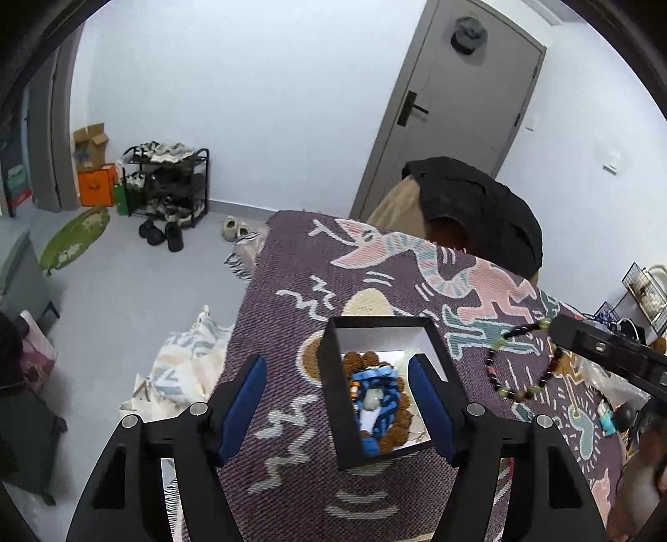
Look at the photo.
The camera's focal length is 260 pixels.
From the camera's viewpoint, the closer of the spot at column 377, row 330 and the spot at column 210, row 304 is the spot at column 377, row 330.
The spot at column 137, row 249 has a depth from the camera of 47.7 inches.
The spot at column 137, row 249 and the spot at column 294, row 91 sit about 52.1 inches from each other.
Measured point to point, the spot at column 178, row 197 and the spot at column 221, row 293 are 30.4 inches apart.
In this image, the depth of the spot at column 178, row 197 is roughly 53.7 inches.
The spot at column 221, row 293 is at a depth of 47.7 inches.
From the lens, the spot at column 294, row 91 is about 44.8 inches away.
The spot at column 476, row 94 is at a depth of 41.7 inches.
